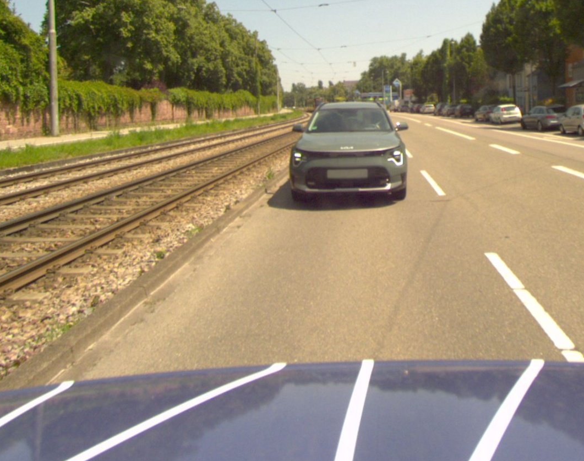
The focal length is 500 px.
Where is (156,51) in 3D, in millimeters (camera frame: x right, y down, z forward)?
(-10326, -13784, 38674)

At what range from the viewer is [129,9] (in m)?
37.8

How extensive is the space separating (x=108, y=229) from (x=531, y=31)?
124 ft

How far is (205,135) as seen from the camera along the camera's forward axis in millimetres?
26363

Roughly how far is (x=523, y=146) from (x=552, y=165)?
538cm

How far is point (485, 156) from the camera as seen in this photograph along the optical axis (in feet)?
44.7

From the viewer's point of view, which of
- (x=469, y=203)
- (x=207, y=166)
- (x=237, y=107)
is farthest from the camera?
(x=237, y=107)

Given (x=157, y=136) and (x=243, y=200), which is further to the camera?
(x=157, y=136)

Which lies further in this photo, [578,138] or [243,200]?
[578,138]

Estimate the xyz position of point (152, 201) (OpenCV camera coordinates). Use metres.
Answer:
(-2.52, -0.63, 10.04)

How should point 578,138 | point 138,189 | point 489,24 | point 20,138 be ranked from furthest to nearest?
point 489,24 → point 20,138 → point 578,138 → point 138,189

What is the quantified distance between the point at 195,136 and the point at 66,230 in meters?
17.3

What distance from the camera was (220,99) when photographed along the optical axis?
54053 millimetres

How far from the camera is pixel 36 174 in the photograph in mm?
13836

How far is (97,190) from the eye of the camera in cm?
1146

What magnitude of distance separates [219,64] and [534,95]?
35.9m

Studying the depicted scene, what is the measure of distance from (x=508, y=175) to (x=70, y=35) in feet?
128

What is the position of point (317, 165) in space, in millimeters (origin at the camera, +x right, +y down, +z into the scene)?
(400, -935, 7178)

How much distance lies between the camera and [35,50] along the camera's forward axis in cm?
2302

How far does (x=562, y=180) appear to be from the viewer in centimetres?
932

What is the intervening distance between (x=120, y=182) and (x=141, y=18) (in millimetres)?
29449

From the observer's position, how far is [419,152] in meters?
15.7
